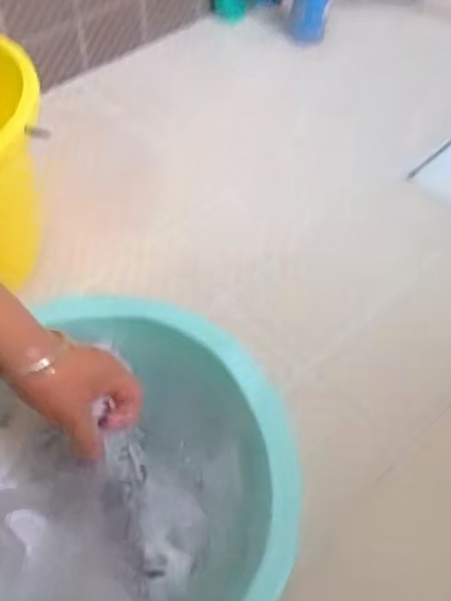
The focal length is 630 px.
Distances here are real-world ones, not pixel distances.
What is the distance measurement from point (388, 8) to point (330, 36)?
18.6cm

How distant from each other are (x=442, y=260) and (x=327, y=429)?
0.372 m

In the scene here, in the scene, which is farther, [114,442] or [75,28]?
[75,28]

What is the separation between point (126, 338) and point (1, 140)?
9.89 inches

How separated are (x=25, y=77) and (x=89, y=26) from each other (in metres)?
0.498

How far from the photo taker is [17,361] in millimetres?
434

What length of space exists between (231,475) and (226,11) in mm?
1006

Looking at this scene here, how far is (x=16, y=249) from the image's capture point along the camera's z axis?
2.152 feet

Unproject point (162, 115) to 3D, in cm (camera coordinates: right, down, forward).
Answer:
(-11.6, -33.6, 109.7)

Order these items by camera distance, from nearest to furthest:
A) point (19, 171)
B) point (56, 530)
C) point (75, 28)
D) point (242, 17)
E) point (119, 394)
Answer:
1. point (119, 394)
2. point (56, 530)
3. point (19, 171)
4. point (75, 28)
5. point (242, 17)

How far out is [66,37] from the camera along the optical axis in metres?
1.095

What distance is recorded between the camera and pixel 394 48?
1133 mm

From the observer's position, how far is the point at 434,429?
130.4cm

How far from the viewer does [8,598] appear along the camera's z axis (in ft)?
1.726

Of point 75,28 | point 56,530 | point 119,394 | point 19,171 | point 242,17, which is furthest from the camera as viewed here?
point 242,17

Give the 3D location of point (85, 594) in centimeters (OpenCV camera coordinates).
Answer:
(-11.8, 24.3, 53.8)

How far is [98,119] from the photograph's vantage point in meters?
1.087

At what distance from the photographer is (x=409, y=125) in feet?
3.499

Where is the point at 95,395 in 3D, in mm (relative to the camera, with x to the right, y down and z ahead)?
(-103, 73, 491)

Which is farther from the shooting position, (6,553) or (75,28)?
(75,28)

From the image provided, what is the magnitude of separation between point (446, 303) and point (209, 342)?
2.186ft

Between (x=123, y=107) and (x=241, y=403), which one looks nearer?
(x=241, y=403)

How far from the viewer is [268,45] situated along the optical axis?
122.8 centimetres
